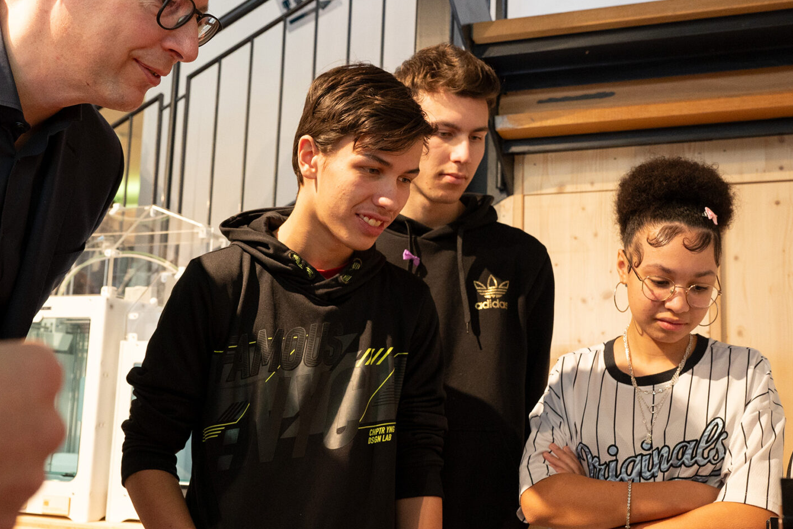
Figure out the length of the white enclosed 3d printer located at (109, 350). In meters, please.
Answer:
0.571 meters
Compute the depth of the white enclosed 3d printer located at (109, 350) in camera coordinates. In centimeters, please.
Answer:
179.9 centimeters
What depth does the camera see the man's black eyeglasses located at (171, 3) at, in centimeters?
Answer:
99.7 centimeters
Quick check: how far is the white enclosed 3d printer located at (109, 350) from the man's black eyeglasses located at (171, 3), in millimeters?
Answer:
938 millimeters
